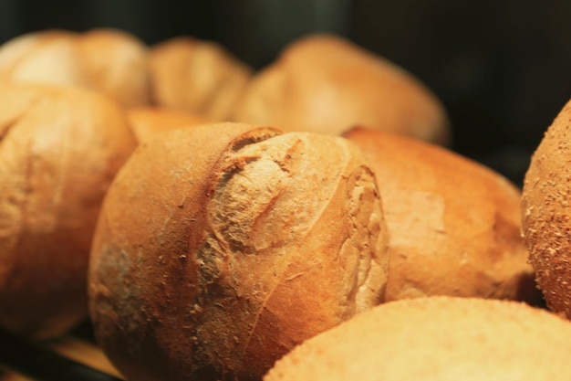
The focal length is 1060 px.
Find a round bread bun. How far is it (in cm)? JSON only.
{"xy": [341, 92], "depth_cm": 50.4}
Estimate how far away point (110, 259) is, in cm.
35.3
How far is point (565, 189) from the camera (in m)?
0.322
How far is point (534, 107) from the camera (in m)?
0.489
